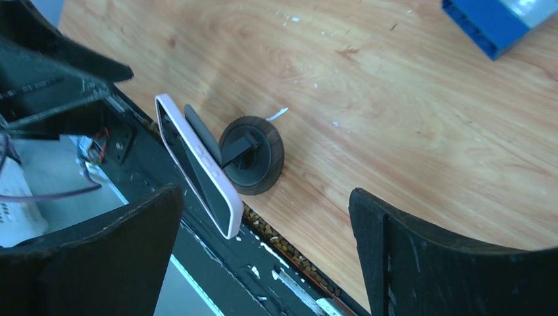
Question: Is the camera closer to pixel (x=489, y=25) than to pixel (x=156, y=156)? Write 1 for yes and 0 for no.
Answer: 1

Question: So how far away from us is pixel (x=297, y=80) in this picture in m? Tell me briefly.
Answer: Its depth is about 0.309 m.

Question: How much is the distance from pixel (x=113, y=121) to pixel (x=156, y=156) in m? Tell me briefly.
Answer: About 0.116 m apart.

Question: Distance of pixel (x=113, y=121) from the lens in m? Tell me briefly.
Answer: 0.469 m.

